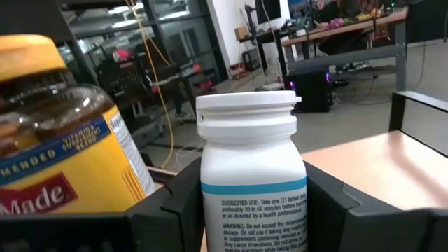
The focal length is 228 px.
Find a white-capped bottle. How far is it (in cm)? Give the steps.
Position in the image: (250, 168)
Edges: (200, 177), (306, 169)
Apparent span = √((306 − 200)² + (177 − 169)²) = 106 px
True span ≈ 3.6 cm
Distance from the camera = focal length × true span ÷ apparent span = 228 × 3.6 ÷ 106 = 7.7 cm
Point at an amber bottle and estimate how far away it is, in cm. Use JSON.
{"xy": [59, 133], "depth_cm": 9.4}
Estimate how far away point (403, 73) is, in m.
2.44
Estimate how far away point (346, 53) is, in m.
2.67
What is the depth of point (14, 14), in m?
2.62
